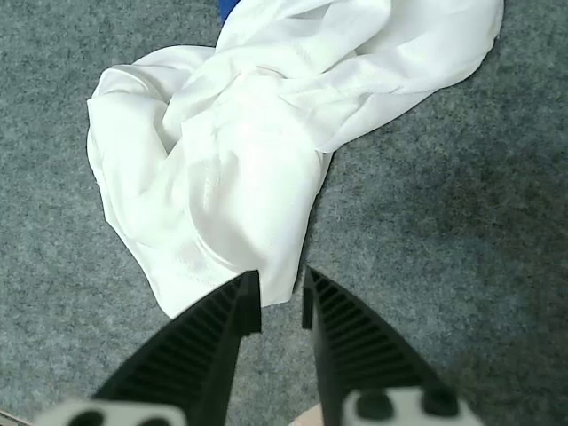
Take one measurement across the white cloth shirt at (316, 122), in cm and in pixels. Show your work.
Actual span: about 23.8 cm
Edges: (114, 227), (498, 30)
Apparent span = sqrt((498 - 114)^2 + (227 - 30)^2) = 432 px
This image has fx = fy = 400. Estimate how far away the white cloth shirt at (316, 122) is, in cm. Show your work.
Depth = focal length * actual span / apparent span = 400 * 23.8 / 432 = 22.0 cm
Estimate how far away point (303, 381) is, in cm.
23.4
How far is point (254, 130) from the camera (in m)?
0.205
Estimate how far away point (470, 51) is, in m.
0.196
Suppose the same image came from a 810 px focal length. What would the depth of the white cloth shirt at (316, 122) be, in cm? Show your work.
Depth = focal length * actual span / apparent span = 810 * 23.8 / 432 = 44.6 cm
